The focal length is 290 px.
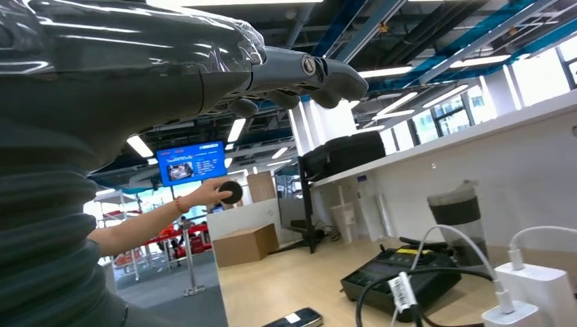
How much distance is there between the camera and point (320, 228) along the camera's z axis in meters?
1.20
